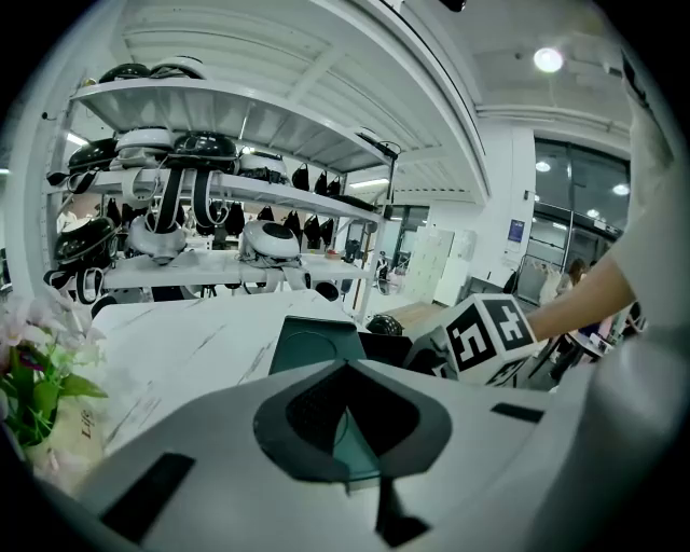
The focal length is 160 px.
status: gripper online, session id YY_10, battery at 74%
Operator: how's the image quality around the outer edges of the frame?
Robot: dark and distorted, fisheye style
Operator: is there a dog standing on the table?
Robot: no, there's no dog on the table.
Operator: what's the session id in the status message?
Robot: the session id is YY_10.
Operator: Distance of point 472,237 from the lens? Answer in a sentence.
Robot: From where the picture was taken, point 472,237 is about 2.90 m away.
Operator: please estimate depth for the point at 314,343
Answer in a sentence.
Robot: The distance between the lens and the point at 314,343 is 0.25 m.
Operator: What's the distance between point 472,237 and the point at 314,343? Tell me briefly.
Robot: Straight-line distance, point 472,237 to the point at 314,343: 3.94 m.
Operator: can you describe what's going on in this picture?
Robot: it's a wide fisheye view of a bright indoor space, with a white marble-look table and metal shelves holding black and white gear with straps. someone's arm reaches in from the right next to a device with black and white marker patterns. there are also pink and white flowers at the left and glass doors in the background.
